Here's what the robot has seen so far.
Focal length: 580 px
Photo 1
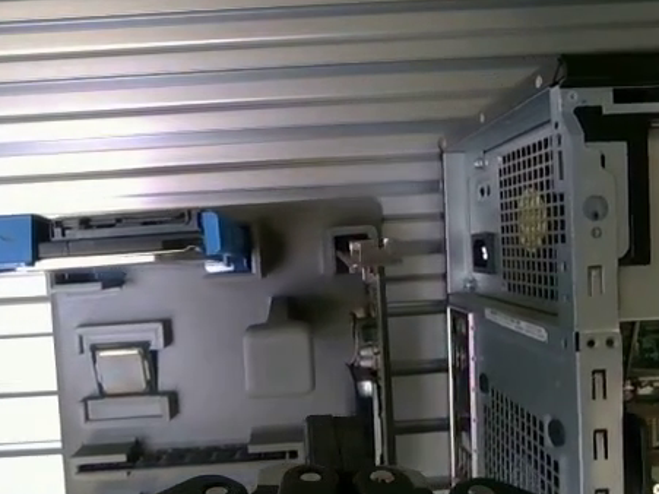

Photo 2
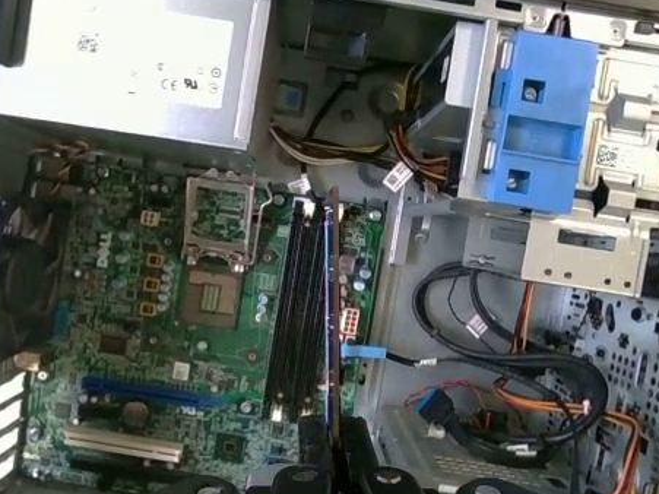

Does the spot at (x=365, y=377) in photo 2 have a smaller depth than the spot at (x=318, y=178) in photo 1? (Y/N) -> N
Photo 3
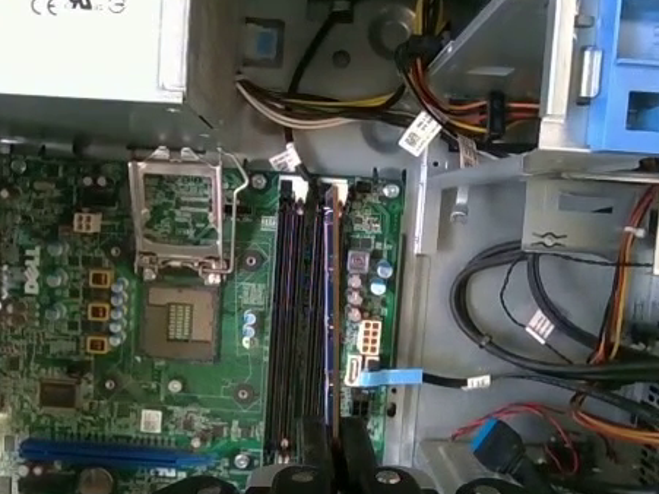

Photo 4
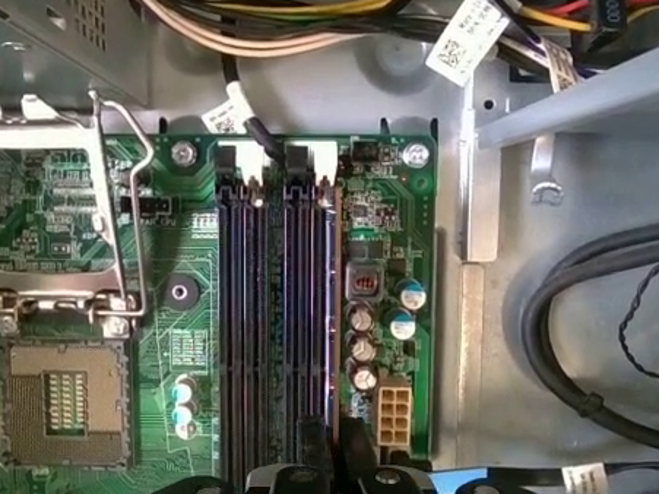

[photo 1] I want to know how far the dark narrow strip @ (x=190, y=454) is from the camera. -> about 358 mm
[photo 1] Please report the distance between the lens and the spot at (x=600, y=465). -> about 215 mm
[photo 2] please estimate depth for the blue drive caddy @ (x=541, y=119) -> about 279 mm
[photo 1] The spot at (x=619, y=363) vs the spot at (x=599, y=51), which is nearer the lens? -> the spot at (x=619, y=363)
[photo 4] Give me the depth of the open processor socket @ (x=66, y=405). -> about 182 mm
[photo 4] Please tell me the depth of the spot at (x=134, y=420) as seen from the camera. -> about 184 mm
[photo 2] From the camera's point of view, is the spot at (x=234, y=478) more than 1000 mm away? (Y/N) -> N
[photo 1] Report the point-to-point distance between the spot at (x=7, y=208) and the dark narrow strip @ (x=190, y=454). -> about 198 mm
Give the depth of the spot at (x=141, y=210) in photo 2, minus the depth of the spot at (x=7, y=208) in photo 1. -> 56 mm
